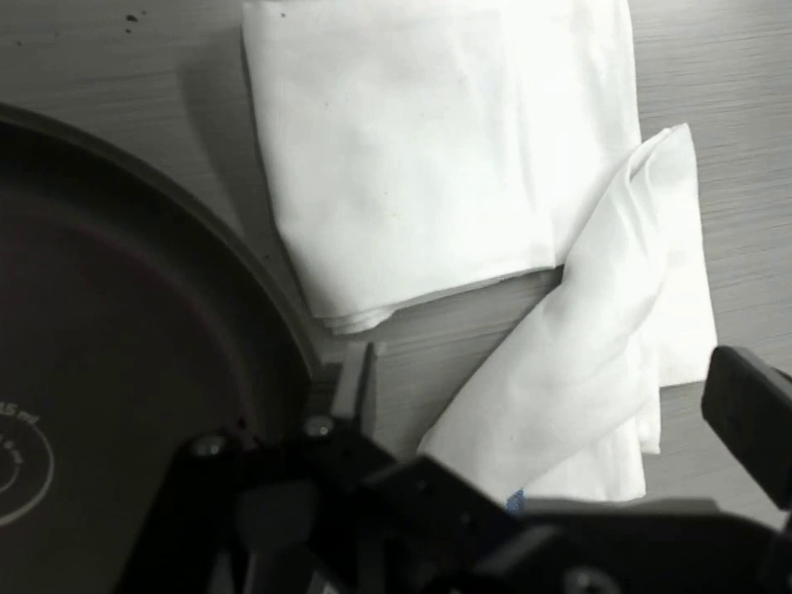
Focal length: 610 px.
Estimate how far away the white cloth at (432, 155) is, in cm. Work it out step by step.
Real size: about 19.5 cm
Edge pixels: (267, 169), (639, 138)
Size in the image = sqrt((639 - 267)^2 + (169 - 138)^2) = 373 px
Depth = focal length * real size / size in the image = 610 * 19.5 / 373 = 31.9 cm
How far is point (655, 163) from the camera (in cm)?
33.3
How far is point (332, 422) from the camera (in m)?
0.115
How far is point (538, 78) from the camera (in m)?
0.305
